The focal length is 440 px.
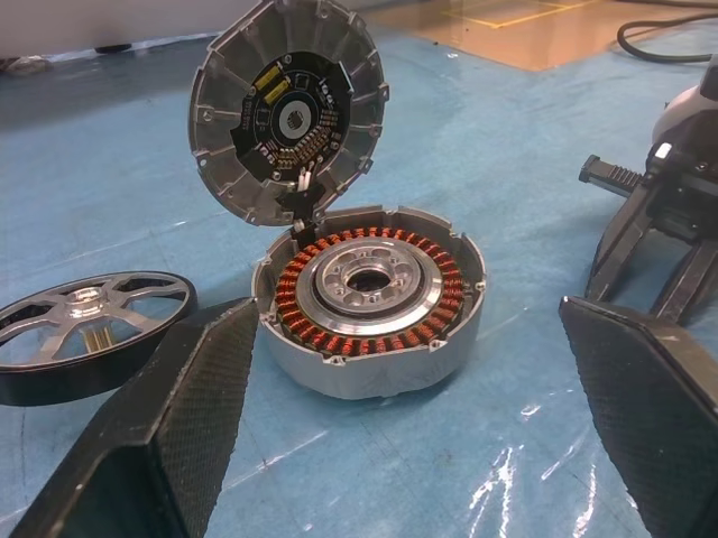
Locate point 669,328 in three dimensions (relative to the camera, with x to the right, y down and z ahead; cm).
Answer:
(5.2, 0.9, 7.3)

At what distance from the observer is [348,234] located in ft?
0.697

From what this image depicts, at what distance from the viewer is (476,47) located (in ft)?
1.702

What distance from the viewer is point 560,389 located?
172 mm

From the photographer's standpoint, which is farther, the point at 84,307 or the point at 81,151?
the point at 81,151

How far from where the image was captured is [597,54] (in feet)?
1.527

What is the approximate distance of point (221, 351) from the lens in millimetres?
82

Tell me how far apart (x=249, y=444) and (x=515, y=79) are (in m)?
0.419

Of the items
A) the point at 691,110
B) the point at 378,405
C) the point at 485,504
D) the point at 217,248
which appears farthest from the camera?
the point at 217,248

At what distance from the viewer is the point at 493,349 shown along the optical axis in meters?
0.189

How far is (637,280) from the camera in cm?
21.6

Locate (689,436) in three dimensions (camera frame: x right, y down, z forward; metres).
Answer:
(0.047, 0.023, 0.063)

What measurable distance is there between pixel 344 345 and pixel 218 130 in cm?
9.4

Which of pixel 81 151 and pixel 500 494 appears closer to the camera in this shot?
pixel 500 494

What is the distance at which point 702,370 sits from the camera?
65 millimetres

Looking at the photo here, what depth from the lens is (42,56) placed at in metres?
0.596

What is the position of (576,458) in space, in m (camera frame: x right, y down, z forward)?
(0.074, 0.064, 0.151)

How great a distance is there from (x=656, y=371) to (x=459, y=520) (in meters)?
0.094

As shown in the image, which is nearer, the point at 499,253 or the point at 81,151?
the point at 499,253

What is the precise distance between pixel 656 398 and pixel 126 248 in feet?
0.898

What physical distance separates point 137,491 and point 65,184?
35.1 cm

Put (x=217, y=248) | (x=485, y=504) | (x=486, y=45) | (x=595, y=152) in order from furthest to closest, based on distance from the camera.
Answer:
(x=486, y=45) → (x=595, y=152) → (x=217, y=248) → (x=485, y=504)

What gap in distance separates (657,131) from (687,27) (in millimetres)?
447
